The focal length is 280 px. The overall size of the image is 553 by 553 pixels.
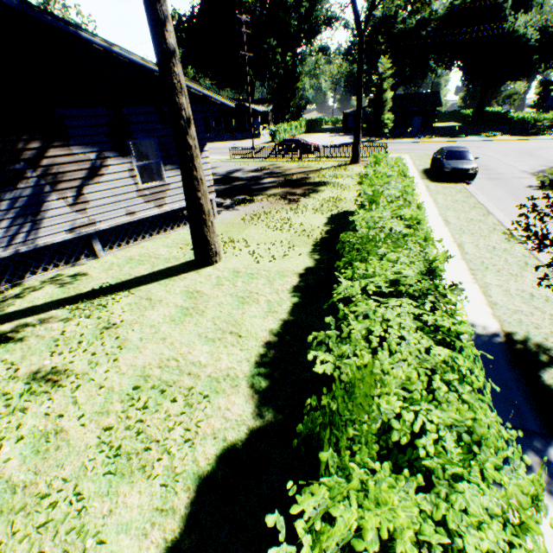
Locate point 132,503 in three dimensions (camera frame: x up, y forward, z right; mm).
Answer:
(-2820, 3438, -1789)

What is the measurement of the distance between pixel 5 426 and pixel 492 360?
26.7 ft

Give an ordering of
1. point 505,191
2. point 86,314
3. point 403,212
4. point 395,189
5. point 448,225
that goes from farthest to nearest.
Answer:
1. point 505,191
2. point 448,225
3. point 395,189
4. point 86,314
5. point 403,212

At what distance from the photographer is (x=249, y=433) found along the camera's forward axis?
13.5 feet

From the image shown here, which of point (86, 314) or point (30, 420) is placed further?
point (86, 314)

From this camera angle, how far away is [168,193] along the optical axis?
35.4ft

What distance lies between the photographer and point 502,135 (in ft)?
111

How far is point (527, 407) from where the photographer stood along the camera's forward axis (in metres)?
4.13

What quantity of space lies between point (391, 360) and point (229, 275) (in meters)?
6.30

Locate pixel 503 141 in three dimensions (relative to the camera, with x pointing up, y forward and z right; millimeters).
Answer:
(15199, 31078, 25494)

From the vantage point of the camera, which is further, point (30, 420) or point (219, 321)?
point (219, 321)

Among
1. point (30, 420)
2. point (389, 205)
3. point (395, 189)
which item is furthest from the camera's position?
point (395, 189)

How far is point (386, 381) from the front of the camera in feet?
7.71

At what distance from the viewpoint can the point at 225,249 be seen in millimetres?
9828

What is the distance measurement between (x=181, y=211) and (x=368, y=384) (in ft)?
36.8

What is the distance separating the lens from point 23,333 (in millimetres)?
6402

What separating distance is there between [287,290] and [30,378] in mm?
5588

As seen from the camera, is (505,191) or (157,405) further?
(505,191)

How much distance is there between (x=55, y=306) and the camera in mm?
7285

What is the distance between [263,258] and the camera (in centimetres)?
903

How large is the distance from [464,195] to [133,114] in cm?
1466

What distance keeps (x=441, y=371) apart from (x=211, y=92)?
1146 cm

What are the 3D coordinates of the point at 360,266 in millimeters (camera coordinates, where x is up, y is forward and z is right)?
(132, 3680, 1121)
